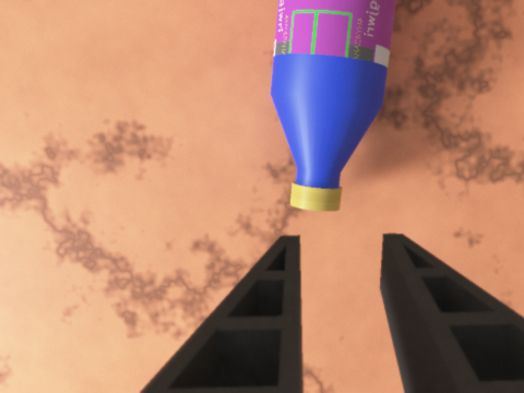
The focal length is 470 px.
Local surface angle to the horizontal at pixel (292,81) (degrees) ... 39
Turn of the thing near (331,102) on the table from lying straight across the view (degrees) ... 85
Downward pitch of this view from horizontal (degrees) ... 80
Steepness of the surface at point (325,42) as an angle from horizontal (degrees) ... 8
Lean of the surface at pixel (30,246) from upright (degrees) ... 90
